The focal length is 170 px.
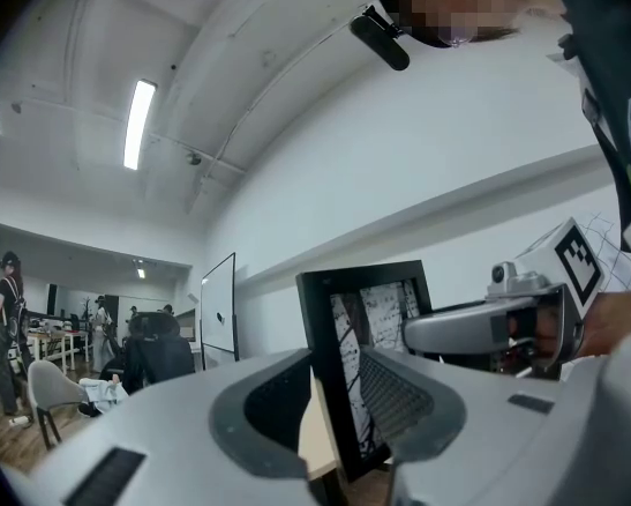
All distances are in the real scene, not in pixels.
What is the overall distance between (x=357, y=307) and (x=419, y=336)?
0.162ft

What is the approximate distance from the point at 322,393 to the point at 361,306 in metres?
0.066

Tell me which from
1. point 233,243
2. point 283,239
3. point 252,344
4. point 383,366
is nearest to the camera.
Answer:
point 383,366

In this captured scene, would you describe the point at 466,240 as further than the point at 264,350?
No

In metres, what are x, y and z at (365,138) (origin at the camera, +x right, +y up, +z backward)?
(0.295, 0.729, -0.966)

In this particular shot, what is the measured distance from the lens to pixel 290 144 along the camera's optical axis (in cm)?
159.3

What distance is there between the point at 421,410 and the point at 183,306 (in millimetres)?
5542

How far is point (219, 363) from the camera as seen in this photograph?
218.8 cm

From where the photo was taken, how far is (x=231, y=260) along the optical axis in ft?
5.196

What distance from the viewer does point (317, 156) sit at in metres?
1.240

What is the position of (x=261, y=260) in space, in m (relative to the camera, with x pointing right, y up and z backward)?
(-0.458, -0.060, -1.450)

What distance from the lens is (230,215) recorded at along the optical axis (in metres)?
2.280

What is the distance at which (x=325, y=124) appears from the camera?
1285 millimetres

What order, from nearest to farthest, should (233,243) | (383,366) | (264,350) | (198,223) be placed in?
(383,366) < (264,350) < (233,243) < (198,223)

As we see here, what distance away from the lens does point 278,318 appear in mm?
1395

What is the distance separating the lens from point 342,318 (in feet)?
0.368

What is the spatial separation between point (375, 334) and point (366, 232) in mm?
848

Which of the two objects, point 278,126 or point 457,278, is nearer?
point 457,278

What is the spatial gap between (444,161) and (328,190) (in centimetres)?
67.6

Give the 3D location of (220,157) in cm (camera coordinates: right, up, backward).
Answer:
(-123.0, 122.9, -200.1)

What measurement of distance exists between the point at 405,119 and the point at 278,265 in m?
1.272

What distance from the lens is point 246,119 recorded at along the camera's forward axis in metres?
1.616

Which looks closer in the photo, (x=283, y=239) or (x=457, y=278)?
(x=457, y=278)
